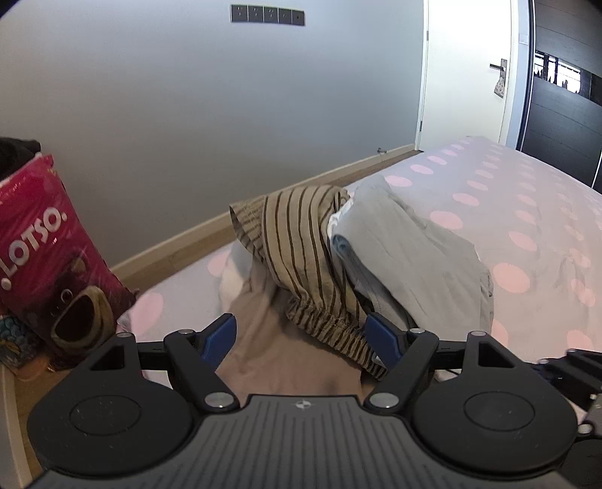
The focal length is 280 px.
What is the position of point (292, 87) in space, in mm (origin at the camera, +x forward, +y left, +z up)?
(1302, 52, 873)

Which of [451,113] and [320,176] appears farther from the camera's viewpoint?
[451,113]

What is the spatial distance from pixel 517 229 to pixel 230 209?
60.2cm

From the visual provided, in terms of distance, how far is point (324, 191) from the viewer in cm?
28.3

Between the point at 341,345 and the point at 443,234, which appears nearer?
the point at 341,345

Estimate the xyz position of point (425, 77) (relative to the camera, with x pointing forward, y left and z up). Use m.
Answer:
(2.051, -1.136, 1.615)

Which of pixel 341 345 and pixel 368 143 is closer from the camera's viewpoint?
pixel 341 345

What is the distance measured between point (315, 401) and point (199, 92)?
4.182 ft

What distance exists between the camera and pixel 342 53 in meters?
1.382

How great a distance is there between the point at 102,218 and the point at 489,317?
1309 mm

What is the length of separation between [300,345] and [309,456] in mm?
190

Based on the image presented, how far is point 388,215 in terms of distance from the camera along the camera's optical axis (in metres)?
0.287

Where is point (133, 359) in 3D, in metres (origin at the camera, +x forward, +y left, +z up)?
(0.071, 0.053, -0.033)

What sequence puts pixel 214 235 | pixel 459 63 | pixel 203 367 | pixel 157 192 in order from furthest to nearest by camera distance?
pixel 459 63 > pixel 214 235 > pixel 157 192 > pixel 203 367

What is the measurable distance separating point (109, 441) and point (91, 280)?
98.3 cm

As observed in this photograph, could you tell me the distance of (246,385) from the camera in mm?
206

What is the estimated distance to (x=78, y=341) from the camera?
2.221 ft

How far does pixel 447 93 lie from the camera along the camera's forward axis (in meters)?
1.995

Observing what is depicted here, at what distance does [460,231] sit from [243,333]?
17.97 inches

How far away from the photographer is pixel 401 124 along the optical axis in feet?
7.088

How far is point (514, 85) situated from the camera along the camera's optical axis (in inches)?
58.65

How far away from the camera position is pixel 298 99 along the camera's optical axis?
1.367m

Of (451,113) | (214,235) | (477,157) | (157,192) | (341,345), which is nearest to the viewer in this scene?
(341,345)
